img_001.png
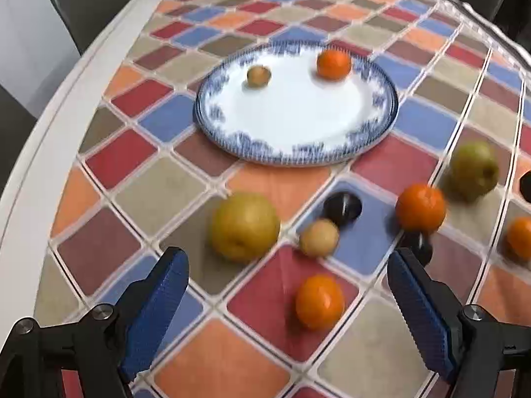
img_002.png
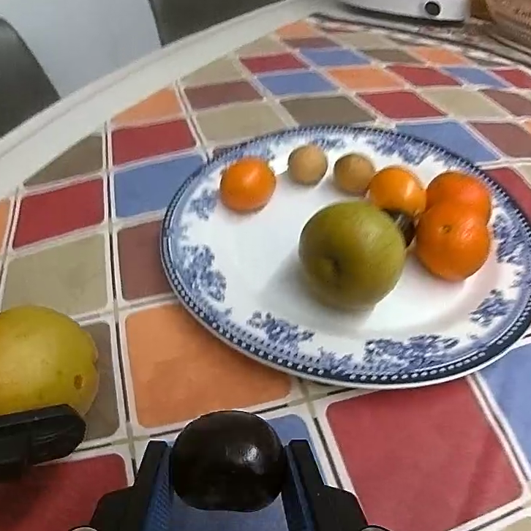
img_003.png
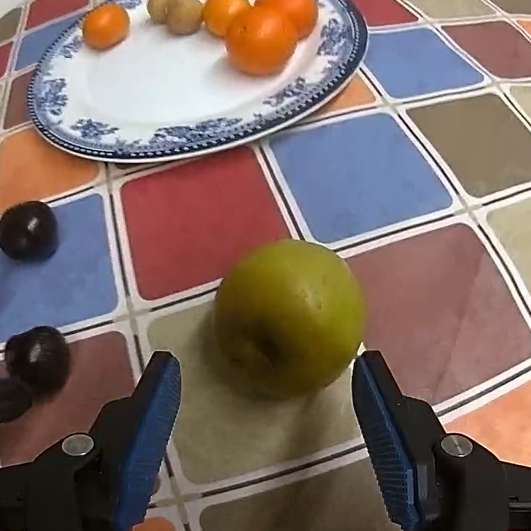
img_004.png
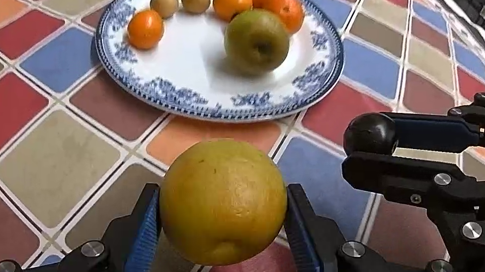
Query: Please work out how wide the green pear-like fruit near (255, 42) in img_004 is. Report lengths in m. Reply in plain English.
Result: 0.049 m wide.
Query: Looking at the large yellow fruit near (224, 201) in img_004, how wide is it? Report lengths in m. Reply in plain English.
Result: Something like 0.046 m.
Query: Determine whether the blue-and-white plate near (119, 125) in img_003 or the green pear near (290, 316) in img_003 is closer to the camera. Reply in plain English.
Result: The closer one is the green pear.
